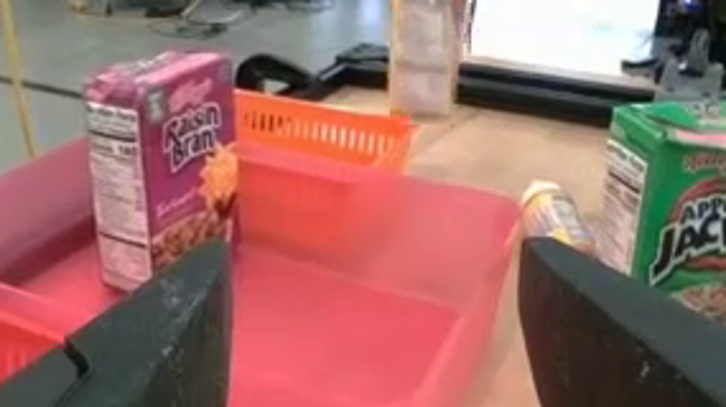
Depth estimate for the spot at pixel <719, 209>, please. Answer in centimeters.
38.2 centimeters
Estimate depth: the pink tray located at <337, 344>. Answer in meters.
0.415 meters
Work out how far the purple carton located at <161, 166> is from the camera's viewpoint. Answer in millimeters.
395 millimeters
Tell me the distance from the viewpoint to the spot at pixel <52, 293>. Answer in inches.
17.0 inches
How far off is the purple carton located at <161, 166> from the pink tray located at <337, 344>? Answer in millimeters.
123 millimeters
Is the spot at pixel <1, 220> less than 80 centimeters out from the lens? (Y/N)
Y
